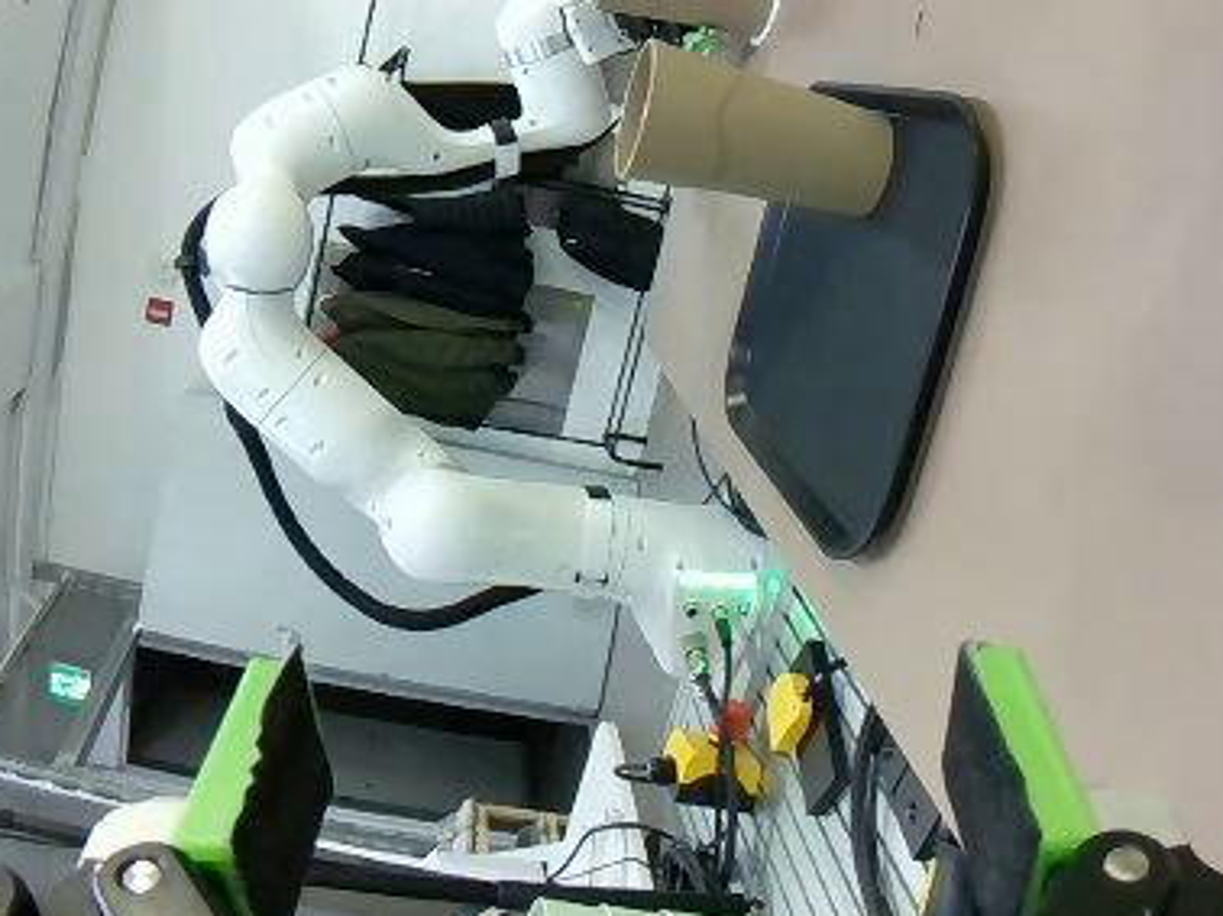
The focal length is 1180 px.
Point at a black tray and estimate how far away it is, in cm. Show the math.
Pixel: (852, 302)
Opposite edges: (799, 517), (910, 91)
Size in the image = sqrt((910 - 799)^2 + (517 - 91)^2) = 440 px
Real size ≈ 26.5 cm
Depth = focal length * real size / size in the image = 1180 * 26.5 / 440 = 71.1 cm
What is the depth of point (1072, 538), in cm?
44.4
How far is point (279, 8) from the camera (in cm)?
413.6
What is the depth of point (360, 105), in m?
1.19
